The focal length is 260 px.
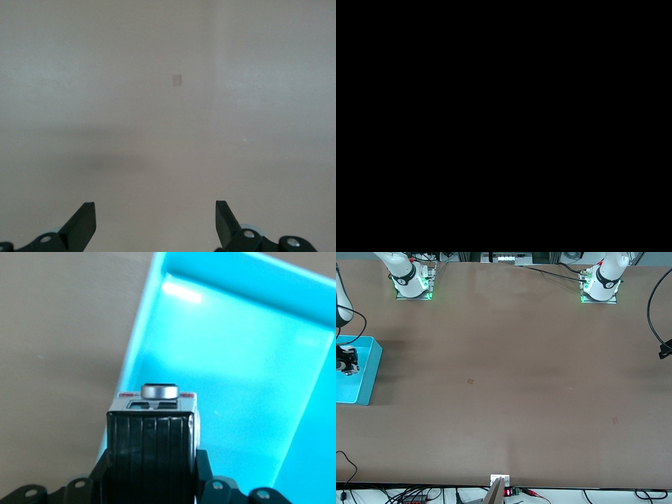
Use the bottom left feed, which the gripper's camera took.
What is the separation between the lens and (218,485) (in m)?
0.115

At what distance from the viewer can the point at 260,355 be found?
307mm

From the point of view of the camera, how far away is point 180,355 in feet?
0.989

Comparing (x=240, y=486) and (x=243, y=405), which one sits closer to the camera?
(x=243, y=405)

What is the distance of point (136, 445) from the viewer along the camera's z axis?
0.135m

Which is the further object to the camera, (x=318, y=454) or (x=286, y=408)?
(x=286, y=408)

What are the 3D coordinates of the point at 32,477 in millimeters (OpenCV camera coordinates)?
(-169, 124, 322)

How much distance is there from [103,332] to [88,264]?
0.075m

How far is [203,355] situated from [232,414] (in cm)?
8.4

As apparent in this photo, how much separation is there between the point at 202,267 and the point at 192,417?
0.170 meters

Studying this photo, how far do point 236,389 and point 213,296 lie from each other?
114 millimetres

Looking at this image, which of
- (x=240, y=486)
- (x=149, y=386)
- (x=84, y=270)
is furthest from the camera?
(x=240, y=486)

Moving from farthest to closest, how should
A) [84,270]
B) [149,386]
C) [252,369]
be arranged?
[252,369]
[84,270]
[149,386]

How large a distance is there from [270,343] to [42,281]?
27.0 centimetres

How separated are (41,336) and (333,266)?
0.352m

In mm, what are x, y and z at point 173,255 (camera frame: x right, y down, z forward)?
(5, -116, 235)

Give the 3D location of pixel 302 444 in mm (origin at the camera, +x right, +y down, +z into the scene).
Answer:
(167, 83, 311)

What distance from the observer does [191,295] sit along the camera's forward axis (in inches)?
11.34

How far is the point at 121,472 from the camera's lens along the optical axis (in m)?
0.136

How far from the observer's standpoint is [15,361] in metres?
0.292

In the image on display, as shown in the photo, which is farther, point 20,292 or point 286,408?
point 286,408

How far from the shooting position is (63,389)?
0.302m

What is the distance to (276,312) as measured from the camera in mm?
298
